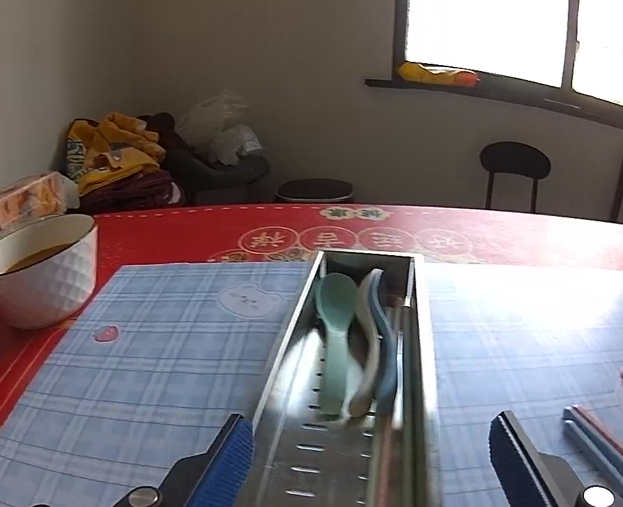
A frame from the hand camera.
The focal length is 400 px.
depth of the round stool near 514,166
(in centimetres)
Approximately 117.9 centimetres.

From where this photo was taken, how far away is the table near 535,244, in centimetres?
Around 48.4 centimetres.

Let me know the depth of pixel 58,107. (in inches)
31.6 inches or so.

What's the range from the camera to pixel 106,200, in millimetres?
Around 718 millimetres.

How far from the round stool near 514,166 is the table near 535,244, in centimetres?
Straight line: 82.8 centimetres.

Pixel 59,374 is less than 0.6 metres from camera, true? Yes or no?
yes

